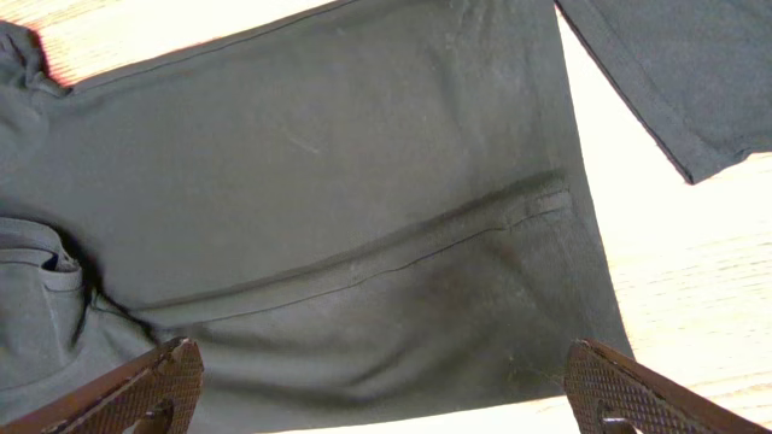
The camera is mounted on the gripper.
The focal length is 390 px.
Question: The distance from the gripper fingertips to the black garment seen at <309, 181> is what?
Answer: Around 212 millimetres.

Question: fingertips to the grey garment seen at <682, 52>, forward component along the gripper's axis only?
Answer: Around 194 millimetres.

Question: The grey garment seen at <682, 52>, relative to the gripper: left side or right side?
Answer: Right.

